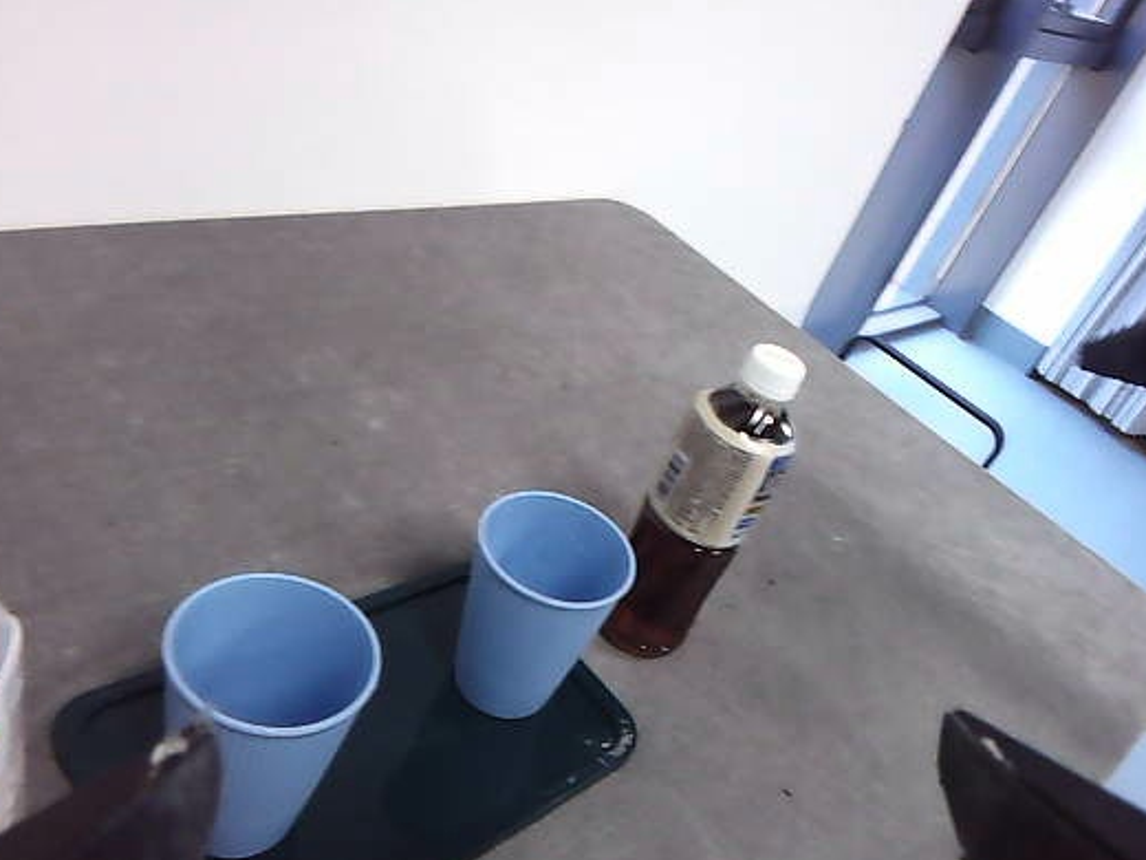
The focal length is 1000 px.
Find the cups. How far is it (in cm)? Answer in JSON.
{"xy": [269, 706], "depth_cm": 45.8}
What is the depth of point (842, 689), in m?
0.678
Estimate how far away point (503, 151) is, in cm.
103.0
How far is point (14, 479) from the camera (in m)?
0.565
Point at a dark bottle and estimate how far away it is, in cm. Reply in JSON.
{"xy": [710, 508], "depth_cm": 55.3}
